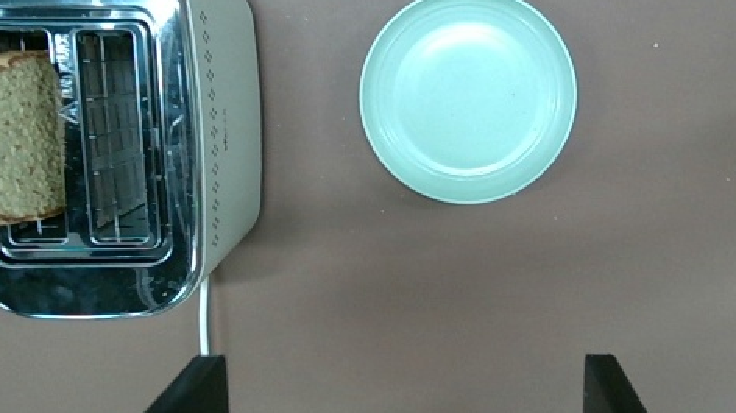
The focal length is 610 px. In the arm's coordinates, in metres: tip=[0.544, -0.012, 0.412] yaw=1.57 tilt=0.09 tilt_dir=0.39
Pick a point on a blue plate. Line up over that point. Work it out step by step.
Blue plate: pixel (467, 94)
Spot straight below the gripper: (420, 130)
Gap right in the picture ≈ 0.046 m
Gap up in the picture ≈ 0.033 m
Picture right, in the arm's axes = (cos(yaw), sin(yaw)) = (cos(1.57), sin(1.57)) = (0.001, 1.000)
Picture up, in the arm's axes = (-sin(yaw), cos(yaw)) = (-1.000, 0.001)
Move = gap right × picture right + gap up × picture up = 0.046 × (0.001, 1.000) + 0.033 × (-1.000, 0.001) = (-0.033, 0.046) m
Target = tip + move = (0.544, -0.012) + (-0.033, 0.046) = (0.511, 0.034) m
Length of the move = √((-0.033)² + 0.046²) = 0.057 m
Lined up before moving (within 0.02 m)? 0.057 ≥ 0.02, so no
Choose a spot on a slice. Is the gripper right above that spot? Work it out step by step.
Slice: pixel (2, 131)
Spot straight below the gripper: (420, 130)
Gap right in the picture ≈ -0.246 m
Gap up in the picture ≈ 0.039 m
Picture right, in the arm's axes = (cos(yaw), sin(yaw)) = (cos(1.57), sin(1.57)) = (0.001, 1.000)
Picture up, in the arm's axes = (-sin(yaw), cos(yaw)) = (-1.000, 0.001)
Move = gap right × picture right + gap up × picture up = -0.246 × (0.001, 1.000) + 0.039 × (-1.000, 0.001) = (-0.039, -0.246) m
Target = tip + move = (0.544, -0.012) + (-0.039, -0.246) = (0.505, -0.258) m
Length of the move = √((-0.039)² + (-0.246)²) = 0.249 m
Lined up (within 0.02 m)? 0.249 ≥ 0.02, so no
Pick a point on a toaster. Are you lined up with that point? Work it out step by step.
Toaster: pixel (145, 35)
Spot straight below the gripper: (420, 130)
Gap right in the picture ≈ -0.169 m
Gap up in the picture ≈ 0.094 m
Picture right, in the arm's axes = (cos(yaw), sin(yaw)) = (cos(1.57), sin(1.57)) = (0.001, 1.000)
Picture up, in the arm's axes = (-sin(yaw), cos(yaw)) = (-1.000, 0.001)
Move = gap right × picture right + gap up × picture up = -0.169 × (0.001, 1.000) + 0.094 × (-1.000, 0.001) = (-0.094, -0.169) m
Target = tip + move = (0.544, -0.012) + (-0.094, -0.169) = (0.450, -0.181) m
Length of the move = √((-0.094)² + (-0.169)²) = 0.193 m
Lined up (within 0.02 m)? 0.193 ≥ 0.02, so no
